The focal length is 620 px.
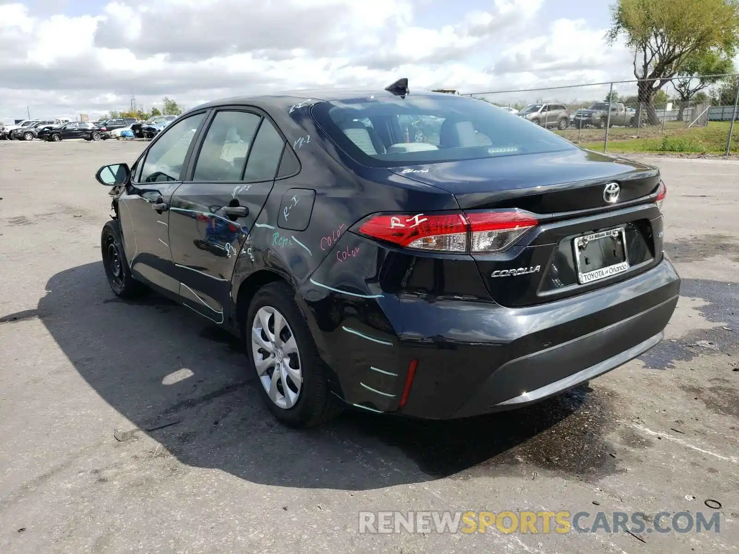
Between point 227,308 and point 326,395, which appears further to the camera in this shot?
point 227,308

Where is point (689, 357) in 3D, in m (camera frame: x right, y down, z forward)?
(2.07, 0.52, 4.03)

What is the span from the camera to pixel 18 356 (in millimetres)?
4414

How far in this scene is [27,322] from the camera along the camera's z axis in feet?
16.9

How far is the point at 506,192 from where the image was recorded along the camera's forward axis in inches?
97.2

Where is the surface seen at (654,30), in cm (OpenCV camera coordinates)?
(1778, -1539, 3878)

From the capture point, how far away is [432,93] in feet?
12.7

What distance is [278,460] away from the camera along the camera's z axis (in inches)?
117

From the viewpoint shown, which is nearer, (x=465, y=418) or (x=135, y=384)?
(x=465, y=418)

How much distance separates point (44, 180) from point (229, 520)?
16022 mm

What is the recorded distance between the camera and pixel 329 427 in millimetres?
3277

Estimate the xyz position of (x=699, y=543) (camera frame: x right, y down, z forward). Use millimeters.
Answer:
(1244, 1005, 2348)

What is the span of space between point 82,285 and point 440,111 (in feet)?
14.1

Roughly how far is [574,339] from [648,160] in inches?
645

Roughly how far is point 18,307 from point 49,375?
1816 mm

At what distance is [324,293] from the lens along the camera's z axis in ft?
9.00

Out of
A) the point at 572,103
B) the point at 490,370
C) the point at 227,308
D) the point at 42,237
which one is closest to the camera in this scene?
the point at 490,370

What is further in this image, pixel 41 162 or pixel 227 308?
pixel 41 162

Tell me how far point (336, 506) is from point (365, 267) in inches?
40.2

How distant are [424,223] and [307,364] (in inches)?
36.9

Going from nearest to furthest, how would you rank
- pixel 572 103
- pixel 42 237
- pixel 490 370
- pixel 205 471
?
pixel 490 370
pixel 205 471
pixel 42 237
pixel 572 103

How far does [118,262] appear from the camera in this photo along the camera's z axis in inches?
222

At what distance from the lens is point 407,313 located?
8.11 ft
